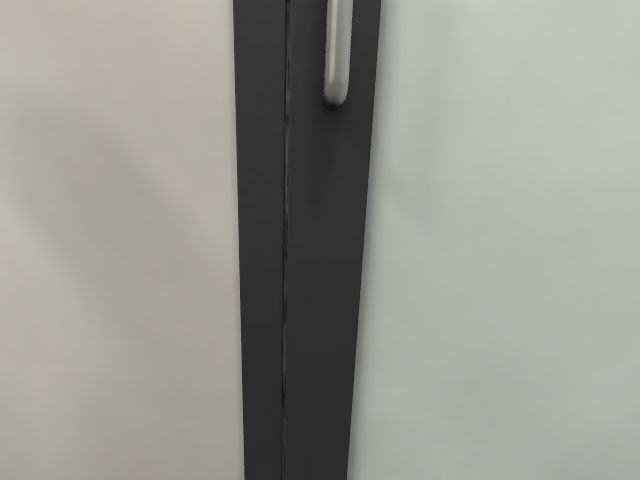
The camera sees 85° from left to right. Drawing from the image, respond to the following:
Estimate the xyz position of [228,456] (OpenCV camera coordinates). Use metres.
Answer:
(-0.109, 0.258, 0.418)

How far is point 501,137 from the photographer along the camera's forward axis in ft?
1.104

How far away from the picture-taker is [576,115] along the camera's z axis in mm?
333

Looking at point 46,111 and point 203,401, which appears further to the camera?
point 203,401

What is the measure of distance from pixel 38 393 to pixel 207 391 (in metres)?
0.185

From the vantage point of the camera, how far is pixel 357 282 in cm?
35.7

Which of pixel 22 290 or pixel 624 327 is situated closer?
pixel 22 290

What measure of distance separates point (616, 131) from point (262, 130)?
1.110 feet

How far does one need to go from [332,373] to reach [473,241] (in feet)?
0.675

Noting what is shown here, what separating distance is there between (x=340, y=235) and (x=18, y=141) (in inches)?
12.08

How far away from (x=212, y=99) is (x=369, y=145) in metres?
0.147

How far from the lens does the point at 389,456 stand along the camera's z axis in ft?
1.419

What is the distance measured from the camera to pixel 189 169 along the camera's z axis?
0.330 m

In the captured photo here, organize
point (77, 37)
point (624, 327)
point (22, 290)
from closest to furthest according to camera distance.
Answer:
point (77, 37)
point (22, 290)
point (624, 327)

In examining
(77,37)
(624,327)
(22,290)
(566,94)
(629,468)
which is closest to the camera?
(77,37)

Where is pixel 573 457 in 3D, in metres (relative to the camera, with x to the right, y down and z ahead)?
(0.319, 0.273, 0.442)

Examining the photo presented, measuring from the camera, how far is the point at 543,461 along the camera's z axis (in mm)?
442

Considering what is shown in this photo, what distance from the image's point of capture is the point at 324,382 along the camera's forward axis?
1.270 ft

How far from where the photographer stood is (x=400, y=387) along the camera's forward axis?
1.335 feet

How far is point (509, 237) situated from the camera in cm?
36.3

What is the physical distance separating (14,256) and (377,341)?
1.248 feet

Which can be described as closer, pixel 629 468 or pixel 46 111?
pixel 46 111

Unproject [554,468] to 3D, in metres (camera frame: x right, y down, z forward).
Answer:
(0.297, 0.290, 0.445)
